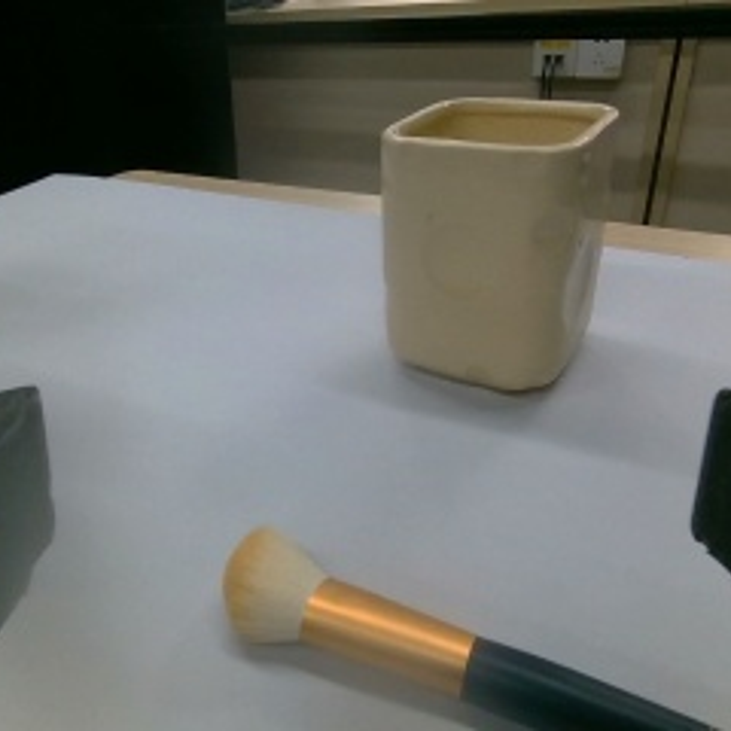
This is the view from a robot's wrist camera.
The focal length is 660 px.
**Tell me the distance from the viewpoint to the brush at (290, 604). A rough figure will do.**
19cm

**Tell me the distance from the viewpoint to the cup at (497, 162). A rough figure will do.**
24cm

**Tell me the distance from the viewpoint to the copper ferrule at (357, 622). A rough figure will do.**
18cm

**Let's figure out how wide the cup at (497, 162) is. A rough figure will do.**
9cm

**Please estimate the real-world length of the copper ferrule at (357, 622), taking its longest visible dimension. A rough figure will do.**
5cm

**Okay, and how long is the cup at (497, 162)? A rough figure will do.**
13cm

**Quick check: the copper ferrule at (357, 622) wider than 3cm? (yes/no)**
no

